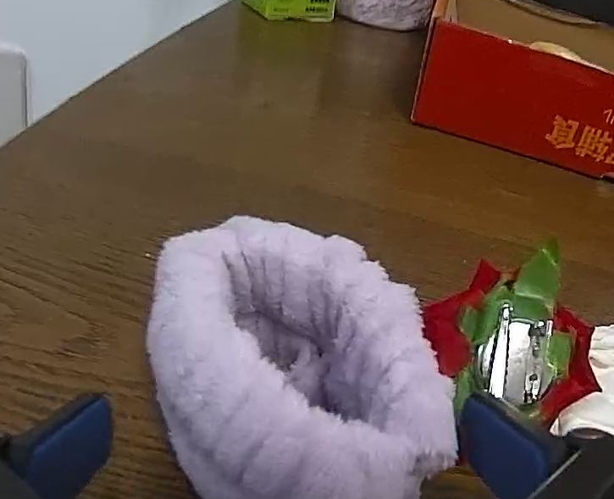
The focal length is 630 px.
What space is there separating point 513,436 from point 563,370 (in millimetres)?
72

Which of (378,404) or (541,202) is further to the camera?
(541,202)

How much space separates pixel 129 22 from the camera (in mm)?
781

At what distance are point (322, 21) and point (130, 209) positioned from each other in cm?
38.4

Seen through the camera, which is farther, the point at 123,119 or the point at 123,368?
the point at 123,119

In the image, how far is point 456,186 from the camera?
34.0cm

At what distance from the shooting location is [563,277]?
11.18 inches

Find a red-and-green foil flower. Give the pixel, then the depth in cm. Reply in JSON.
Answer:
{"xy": [512, 341], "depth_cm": 18.2}

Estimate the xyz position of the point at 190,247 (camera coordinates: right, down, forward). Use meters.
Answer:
(-0.031, 0.000, 0.166)

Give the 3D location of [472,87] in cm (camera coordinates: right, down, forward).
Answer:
(10.3, -10.0, 37.5)

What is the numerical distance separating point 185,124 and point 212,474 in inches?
9.81

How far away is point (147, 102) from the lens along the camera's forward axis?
371 mm

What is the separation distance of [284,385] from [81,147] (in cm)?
22.6

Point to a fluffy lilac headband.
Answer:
(301, 392)

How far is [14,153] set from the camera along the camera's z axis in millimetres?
296

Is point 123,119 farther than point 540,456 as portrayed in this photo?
Yes

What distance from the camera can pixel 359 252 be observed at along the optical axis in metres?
0.167

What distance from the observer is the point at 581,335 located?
192 mm

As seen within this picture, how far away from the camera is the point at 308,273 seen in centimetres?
16.3
